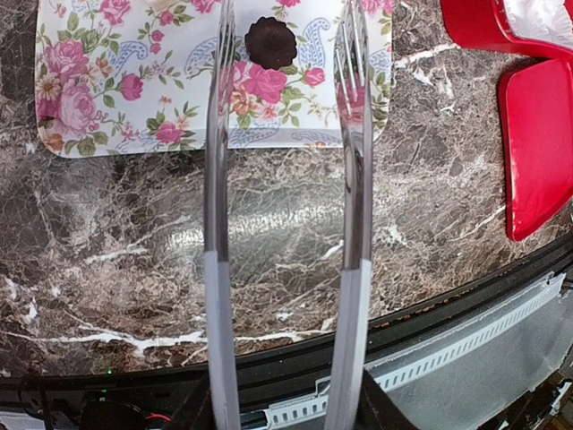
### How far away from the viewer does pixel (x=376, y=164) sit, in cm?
The camera is 20.8 centimetres from pixel (x=376, y=164).

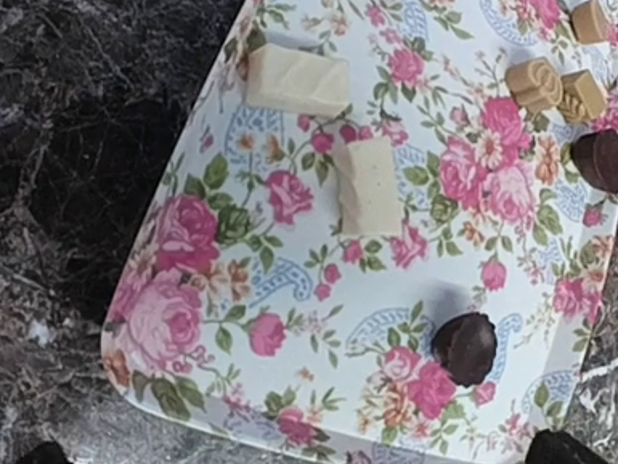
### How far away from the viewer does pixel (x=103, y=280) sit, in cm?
The camera is 17.6 centimetres from pixel (x=103, y=280).

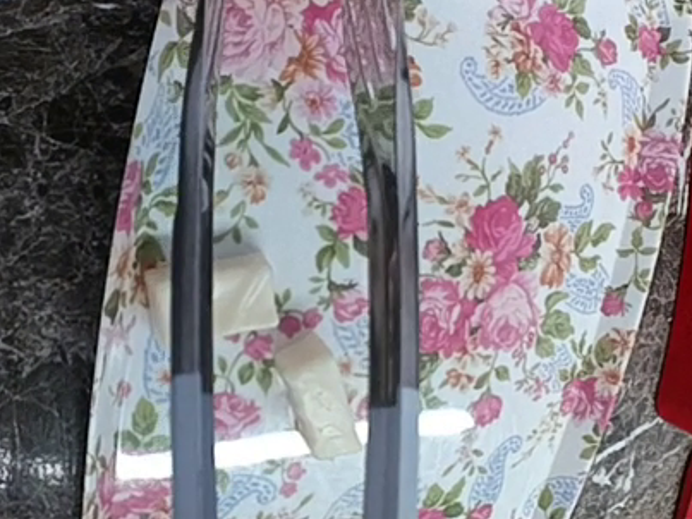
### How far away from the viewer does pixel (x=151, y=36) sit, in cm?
The camera is 15.2 centimetres from pixel (x=151, y=36).

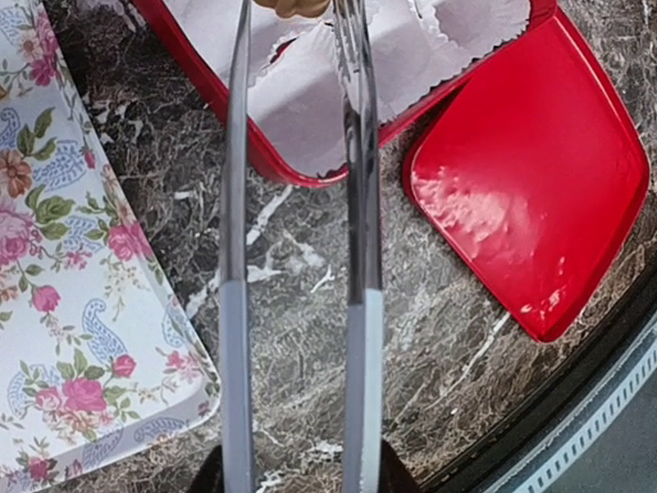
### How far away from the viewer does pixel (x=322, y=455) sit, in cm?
The camera is 25.7 centimetres from pixel (x=322, y=455).

